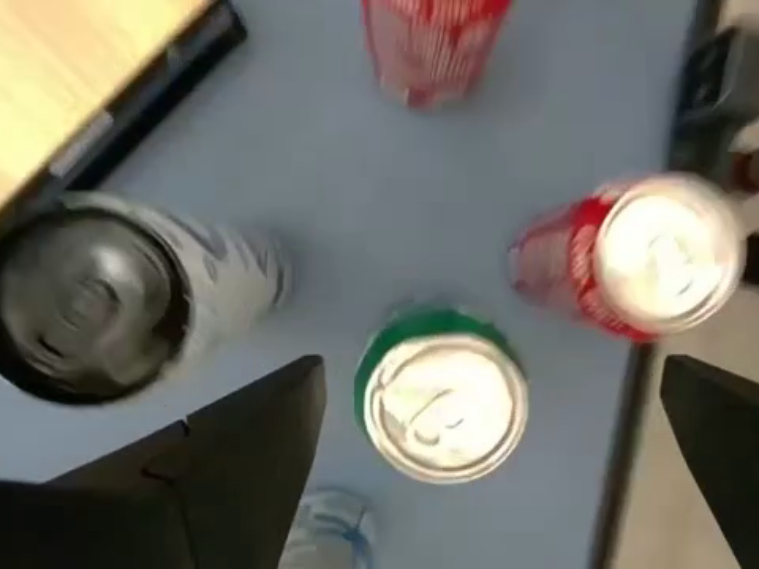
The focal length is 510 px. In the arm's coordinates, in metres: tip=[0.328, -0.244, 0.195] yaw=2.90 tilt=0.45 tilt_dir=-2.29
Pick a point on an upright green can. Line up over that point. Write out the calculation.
Upright green can: pixel (443, 402)
Where the gripper would land: (437, 355)
Error right in the picture ~ 0.002 m
Error up in the picture ~ -0.016 m
Picture right, in the arm's axes = (cos(yaw), sin(yaw)) = (cos(2.90), sin(2.90)) = (-0.971, 0.239)
Picture up, in the arm's axes = (-sin(yaw), cos(yaw)) = (-0.239, -0.971)
Move = error right * picture right + error up * picture up = 0.002 * (-0.971, 0.239) + (-0.016) * (-0.239, -0.971) = (0.002, 0.016) m
New position = tip + move = (0.328, -0.244) + (0.002, 0.016) = (0.330, -0.228) m
Distance to move = sqrt(0.002**2 + 0.016**2) = 0.016 m
Lined up before the move (within 0.02 m)? 0.016 < 0.02, so yes
